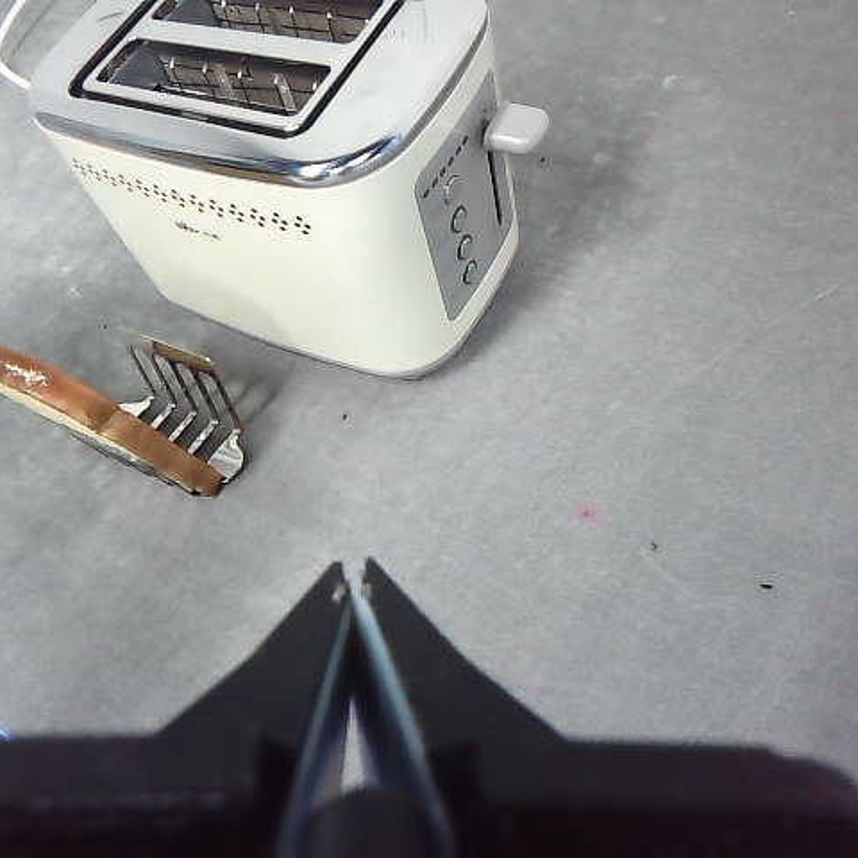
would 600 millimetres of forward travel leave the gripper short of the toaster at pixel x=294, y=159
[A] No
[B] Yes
[A]
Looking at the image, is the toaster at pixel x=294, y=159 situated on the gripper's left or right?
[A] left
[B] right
[A]
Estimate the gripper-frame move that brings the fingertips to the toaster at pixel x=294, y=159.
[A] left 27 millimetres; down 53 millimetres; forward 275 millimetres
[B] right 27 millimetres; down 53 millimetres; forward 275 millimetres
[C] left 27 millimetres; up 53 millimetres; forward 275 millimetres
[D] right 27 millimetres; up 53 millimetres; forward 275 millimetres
[C]
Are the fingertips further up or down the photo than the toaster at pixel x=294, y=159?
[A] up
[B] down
[B]
